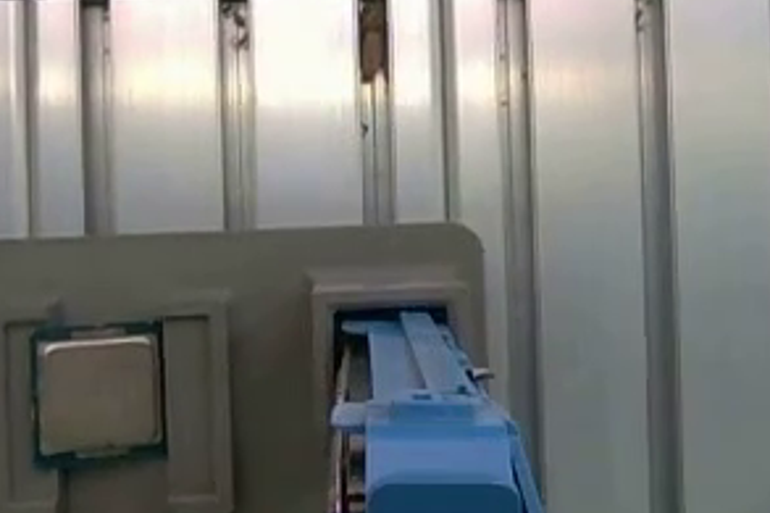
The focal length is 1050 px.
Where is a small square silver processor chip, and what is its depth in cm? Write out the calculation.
Pixel: (95, 380)
Opposite edges: (38, 395), (158, 395)
Size in pixels = 158 - 38 = 120 px
Actual size ≈ 3.2 cm
Distance = focal length * actual size / size in pixels = 1050 * 3.2 / 120 = 28.0 cm
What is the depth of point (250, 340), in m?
0.288
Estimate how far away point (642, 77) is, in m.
0.305
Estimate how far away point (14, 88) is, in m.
0.300
